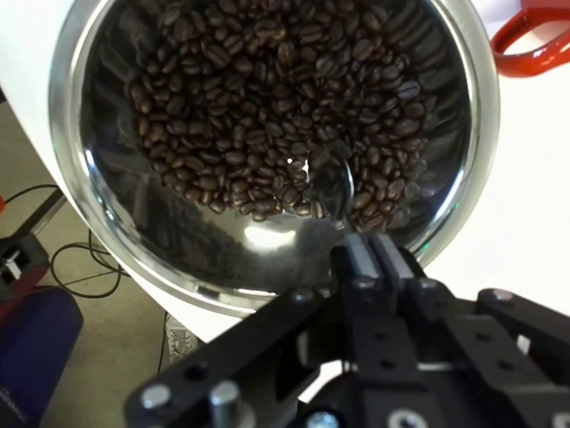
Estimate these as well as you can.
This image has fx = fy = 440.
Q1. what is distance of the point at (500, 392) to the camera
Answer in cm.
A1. roughly 8.2 cm

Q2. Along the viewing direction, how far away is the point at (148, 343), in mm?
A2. roughly 1623 mm

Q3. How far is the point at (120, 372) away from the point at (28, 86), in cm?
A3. roughly 166.6 cm

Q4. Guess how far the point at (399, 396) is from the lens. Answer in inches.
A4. roughly 3.0 in

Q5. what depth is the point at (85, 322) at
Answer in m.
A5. roughly 1.570 m

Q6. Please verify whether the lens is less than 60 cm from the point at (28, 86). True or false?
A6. true

